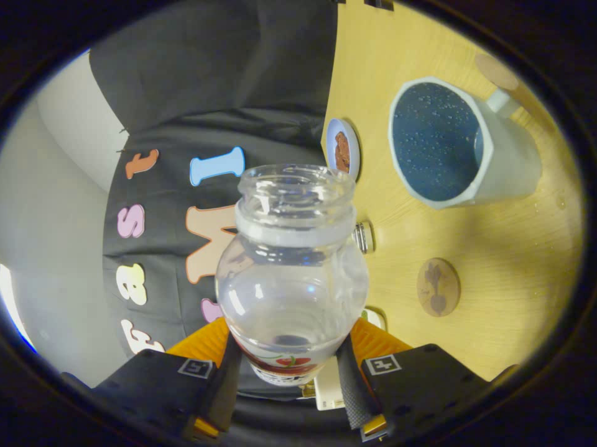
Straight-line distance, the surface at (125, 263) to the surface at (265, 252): 112.0cm.
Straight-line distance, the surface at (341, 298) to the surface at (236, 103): 121.4cm.
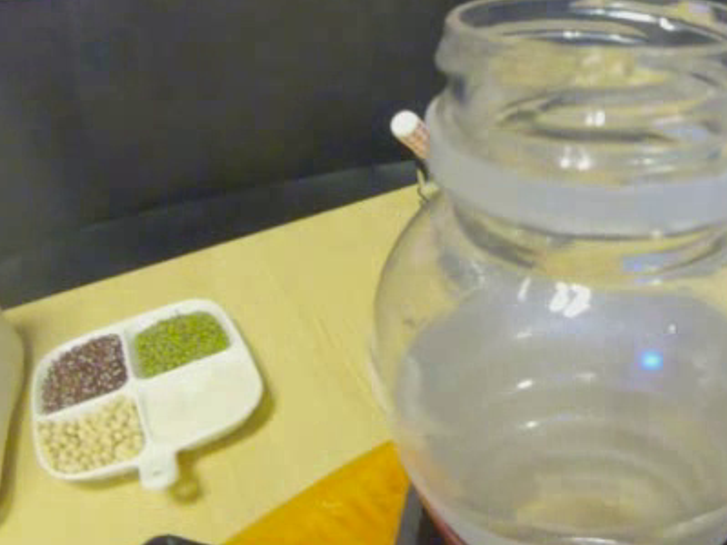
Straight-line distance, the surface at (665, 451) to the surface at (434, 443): 3.4cm.
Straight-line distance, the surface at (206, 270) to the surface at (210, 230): 19.7cm.
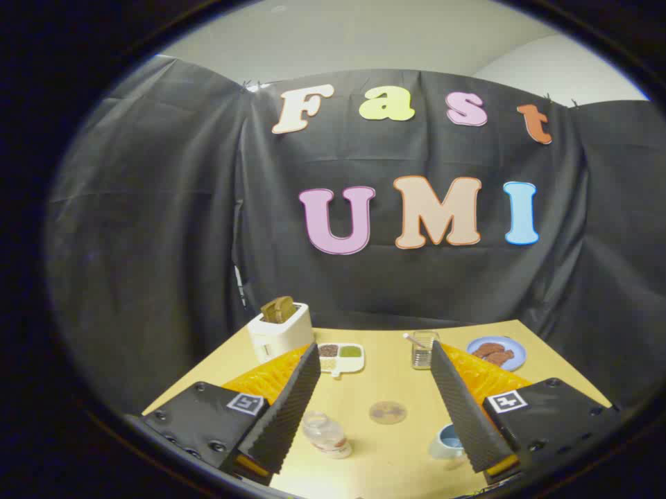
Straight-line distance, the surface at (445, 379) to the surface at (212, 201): 103.6cm.
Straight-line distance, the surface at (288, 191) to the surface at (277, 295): 50.3cm.
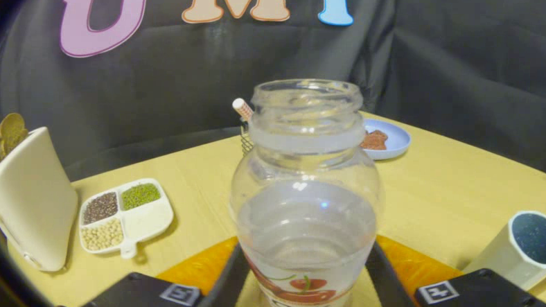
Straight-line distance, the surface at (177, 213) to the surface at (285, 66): 58.5cm.
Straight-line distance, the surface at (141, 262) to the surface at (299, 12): 81.0cm.
